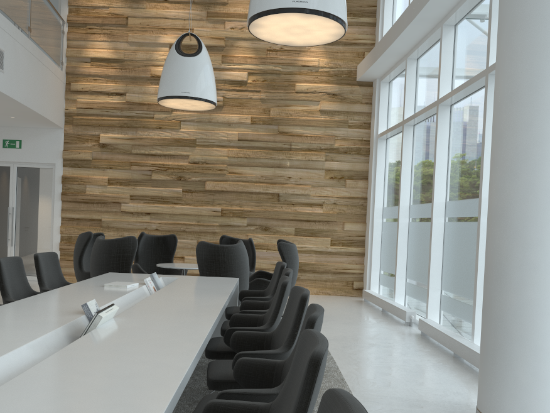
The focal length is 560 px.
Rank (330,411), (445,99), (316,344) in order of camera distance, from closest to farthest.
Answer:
(330,411), (316,344), (445,99)

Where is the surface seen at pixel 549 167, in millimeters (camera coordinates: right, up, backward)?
(1810, 256, -3668)

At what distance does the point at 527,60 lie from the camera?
3776 mm

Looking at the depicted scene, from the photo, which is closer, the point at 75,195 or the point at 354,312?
the point at 354,312

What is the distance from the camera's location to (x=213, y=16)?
11280 mm

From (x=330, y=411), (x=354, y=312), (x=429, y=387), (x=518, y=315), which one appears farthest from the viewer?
(x=354, y=312)

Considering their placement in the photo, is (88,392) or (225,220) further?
(225,220)

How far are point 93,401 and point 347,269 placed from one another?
9.39m

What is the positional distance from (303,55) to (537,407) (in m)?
8.85

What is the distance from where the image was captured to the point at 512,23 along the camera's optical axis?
389 centimetres

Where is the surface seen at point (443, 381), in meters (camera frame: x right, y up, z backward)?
(1.57, -1.62, -5.07)

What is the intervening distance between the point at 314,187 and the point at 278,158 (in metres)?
0.92

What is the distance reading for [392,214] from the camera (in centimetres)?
1020

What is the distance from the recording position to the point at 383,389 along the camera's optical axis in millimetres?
4728

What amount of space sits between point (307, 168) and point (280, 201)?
85cm

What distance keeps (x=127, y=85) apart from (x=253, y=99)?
2530 mm

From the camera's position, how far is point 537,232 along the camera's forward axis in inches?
145

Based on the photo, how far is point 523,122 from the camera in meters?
3.76

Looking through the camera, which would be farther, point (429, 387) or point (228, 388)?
point (429, 387)

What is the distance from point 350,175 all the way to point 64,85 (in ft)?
19.7

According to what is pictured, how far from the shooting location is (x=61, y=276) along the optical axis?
6115 millimetres

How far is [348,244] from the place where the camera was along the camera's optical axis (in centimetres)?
1111

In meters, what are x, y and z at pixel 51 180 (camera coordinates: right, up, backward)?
(-4.54, 0.52, -11.44)
